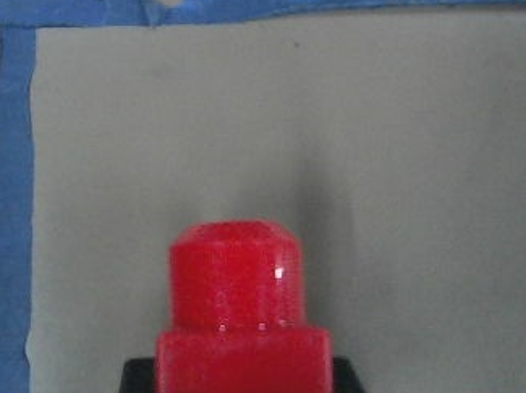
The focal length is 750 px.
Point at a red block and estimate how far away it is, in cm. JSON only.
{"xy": [245, 372], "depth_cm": 13.3}
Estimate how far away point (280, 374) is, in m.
0.133
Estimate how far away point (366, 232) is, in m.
0.180
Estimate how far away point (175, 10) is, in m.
0.189
